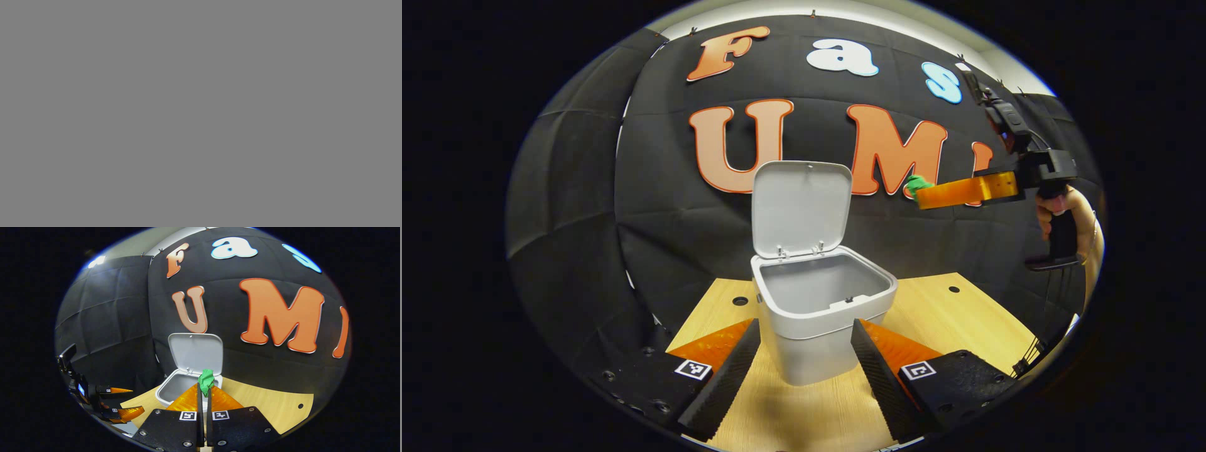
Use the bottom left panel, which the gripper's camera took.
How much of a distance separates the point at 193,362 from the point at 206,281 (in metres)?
0.439

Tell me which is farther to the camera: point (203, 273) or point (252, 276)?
point (203, 273)

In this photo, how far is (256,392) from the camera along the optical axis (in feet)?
1.557

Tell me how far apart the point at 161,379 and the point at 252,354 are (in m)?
0.973

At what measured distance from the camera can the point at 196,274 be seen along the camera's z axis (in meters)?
0.434

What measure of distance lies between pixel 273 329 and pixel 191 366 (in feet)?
1.241

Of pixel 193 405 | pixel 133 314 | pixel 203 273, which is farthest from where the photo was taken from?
pixel 133 314

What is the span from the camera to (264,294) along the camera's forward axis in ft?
0.926

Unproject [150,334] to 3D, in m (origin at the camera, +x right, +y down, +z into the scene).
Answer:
(-0.474, -0.086, 0.880)

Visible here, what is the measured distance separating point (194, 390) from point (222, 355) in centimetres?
22.6

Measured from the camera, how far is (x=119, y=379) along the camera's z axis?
62.7 cm

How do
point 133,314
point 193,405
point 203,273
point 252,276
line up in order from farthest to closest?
1. point 133,314
2. point 203,273
3. point 252,276
4. point 193,405

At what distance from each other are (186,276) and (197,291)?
159 millimetres

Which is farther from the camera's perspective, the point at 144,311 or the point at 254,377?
the point at 144,311

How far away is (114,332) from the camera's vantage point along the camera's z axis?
0.577m

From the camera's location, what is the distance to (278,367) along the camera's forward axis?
353 mm

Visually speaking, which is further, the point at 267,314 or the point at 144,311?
the point at 144,311

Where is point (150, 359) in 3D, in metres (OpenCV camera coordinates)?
(-0.495, 0.198, 0.886)

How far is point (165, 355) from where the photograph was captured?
892 mm

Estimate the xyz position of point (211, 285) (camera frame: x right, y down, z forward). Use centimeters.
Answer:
(5.7, -31.1, 40.9)

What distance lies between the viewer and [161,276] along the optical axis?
619 millimetres

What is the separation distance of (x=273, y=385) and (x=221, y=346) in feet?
1.464

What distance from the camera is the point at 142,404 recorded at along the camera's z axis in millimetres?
437
